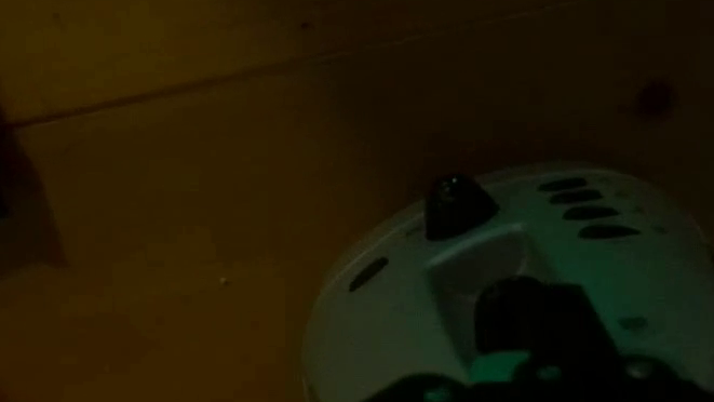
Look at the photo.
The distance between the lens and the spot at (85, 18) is 0.300 metres.
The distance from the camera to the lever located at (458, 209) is 0.242 metres.
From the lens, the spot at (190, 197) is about 0.315 metres away.
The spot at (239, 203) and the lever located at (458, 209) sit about 0.107 metres from each other.
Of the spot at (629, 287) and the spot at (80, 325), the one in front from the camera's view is the spot at (629, 287).
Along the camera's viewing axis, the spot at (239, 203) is 0.316 metres out.
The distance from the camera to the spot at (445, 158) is 0.312 metres.
